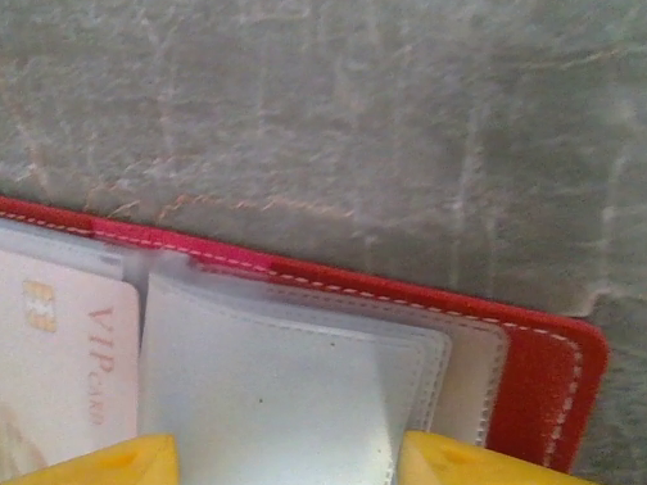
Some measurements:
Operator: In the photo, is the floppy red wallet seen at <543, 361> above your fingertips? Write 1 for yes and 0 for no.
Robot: 1
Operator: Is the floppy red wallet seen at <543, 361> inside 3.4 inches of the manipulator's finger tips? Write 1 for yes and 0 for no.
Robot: 1
